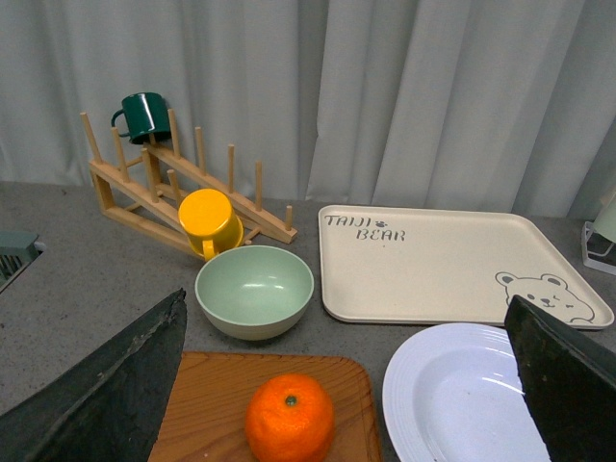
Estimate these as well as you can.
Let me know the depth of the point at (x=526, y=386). 0.090 meters
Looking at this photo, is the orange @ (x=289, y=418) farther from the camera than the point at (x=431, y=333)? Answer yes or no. No
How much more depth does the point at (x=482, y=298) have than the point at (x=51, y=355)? 0.120 meters
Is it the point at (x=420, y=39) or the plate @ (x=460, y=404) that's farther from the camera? The point at (x=420, y=39)
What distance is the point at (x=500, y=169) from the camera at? 0.691 meters
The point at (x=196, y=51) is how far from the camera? 0.618 meters
